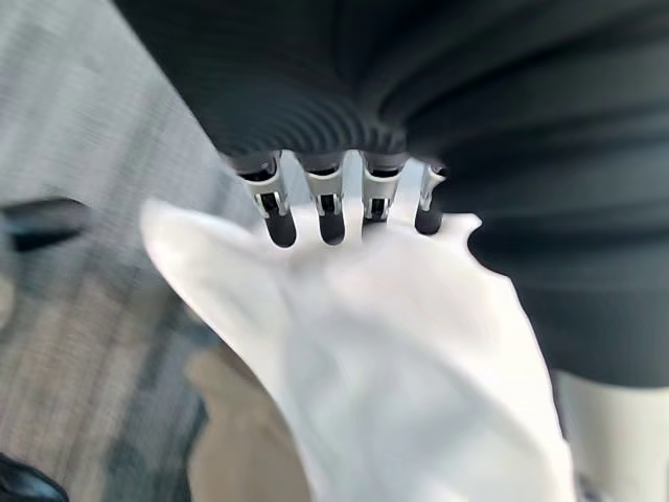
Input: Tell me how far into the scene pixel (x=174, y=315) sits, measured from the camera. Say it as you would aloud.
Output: fifty-eight centimetres
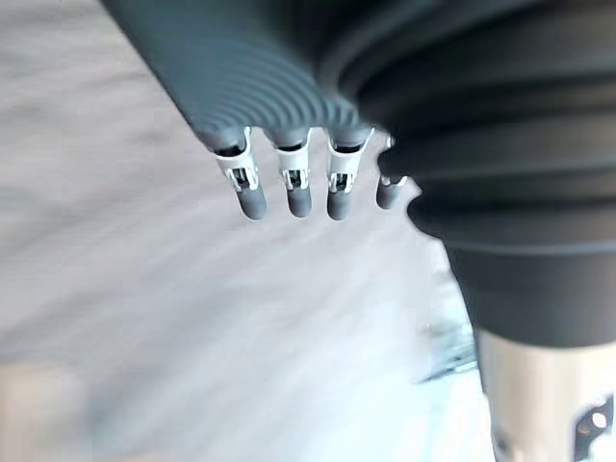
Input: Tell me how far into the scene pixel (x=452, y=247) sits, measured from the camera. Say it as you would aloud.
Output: eight centimetres
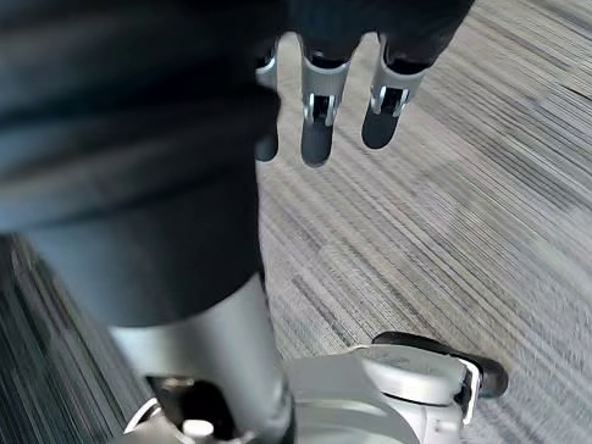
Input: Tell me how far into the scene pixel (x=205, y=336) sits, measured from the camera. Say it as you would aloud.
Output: seven centimetres
